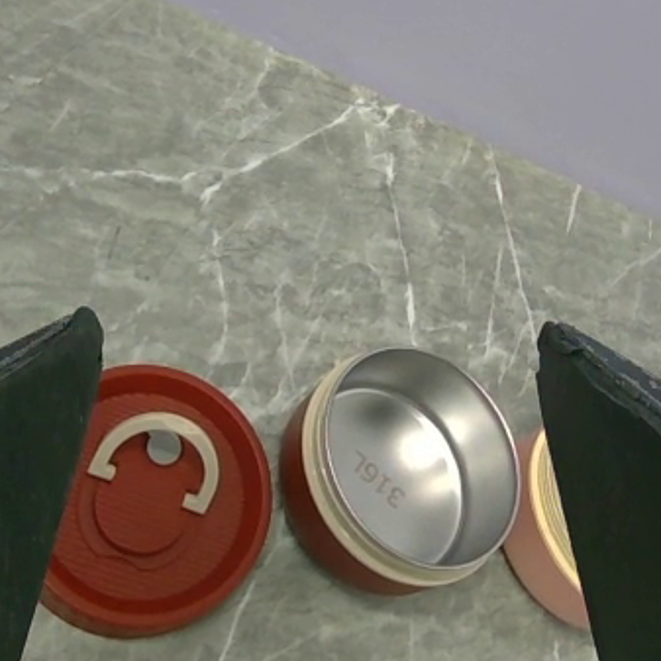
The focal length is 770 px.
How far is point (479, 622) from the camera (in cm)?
39.3
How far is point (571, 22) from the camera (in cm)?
54.8
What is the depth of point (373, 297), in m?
0.478
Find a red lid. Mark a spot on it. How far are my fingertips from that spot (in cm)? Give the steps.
Where the fingertips would meet: pixel (315, 335), depth ≈ 14.9 cm
Red lid: pixel (167, 508), depth ≈ 33.6 cm
Ahead = object depth − fingertip depth = 33.6 − 14.9 = 18.7 cm
Right of the fingertips ≈ -7.2 cm
Down from the fingertips ≈ 9.8 cm
Total distance = √(ahead² + right² + down²) = √(18.7² + (-7.2)² + 9.8²) = 22.3 cm
